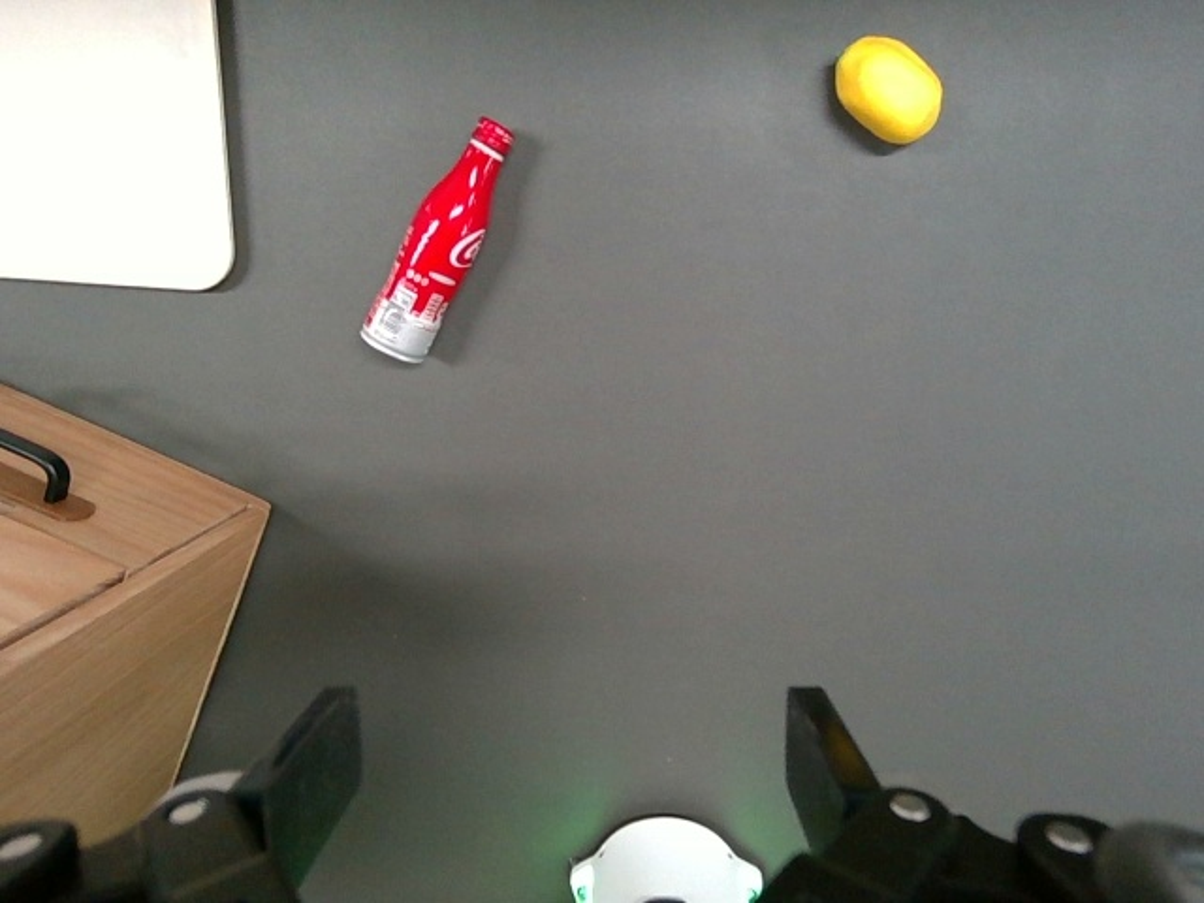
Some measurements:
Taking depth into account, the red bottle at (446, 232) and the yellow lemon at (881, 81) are 31.9 cm apart.
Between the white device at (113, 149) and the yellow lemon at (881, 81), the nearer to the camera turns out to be the yellow lemon.
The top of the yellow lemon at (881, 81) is 4.5 cm above the work surface.
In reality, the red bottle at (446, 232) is 5.2 cm wide.
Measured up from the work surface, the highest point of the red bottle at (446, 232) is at 4.4 cm.
